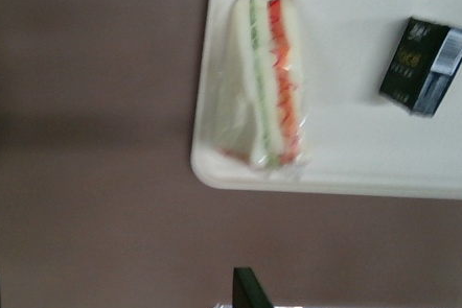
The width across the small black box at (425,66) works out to 55 millimeters.
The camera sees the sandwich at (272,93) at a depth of 312 millimeters.
